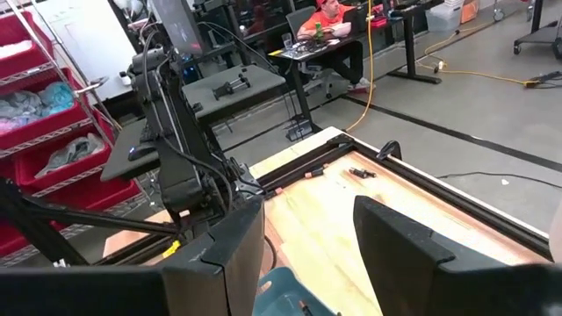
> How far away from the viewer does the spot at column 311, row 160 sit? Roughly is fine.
0.81 meters
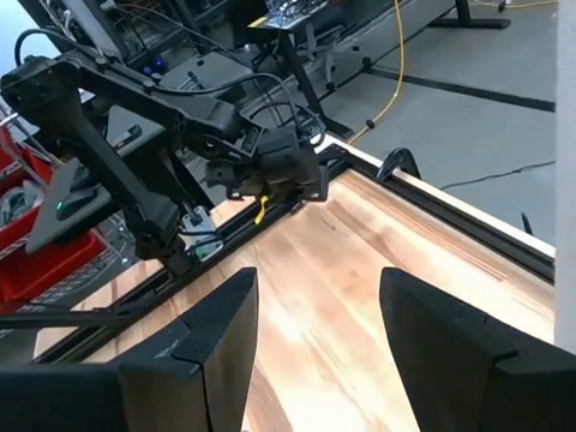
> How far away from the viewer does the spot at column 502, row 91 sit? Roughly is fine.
2.23 meters
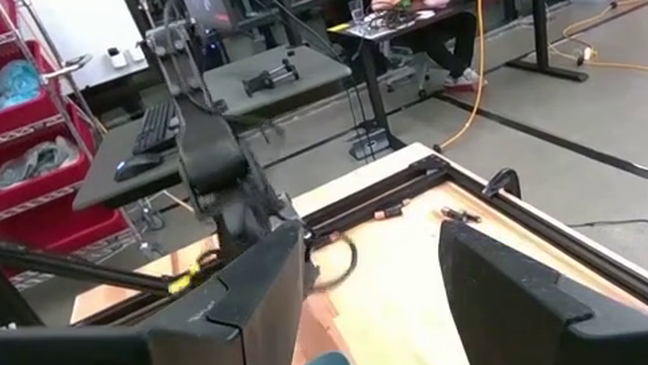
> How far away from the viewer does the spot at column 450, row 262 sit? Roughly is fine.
0.10 meters
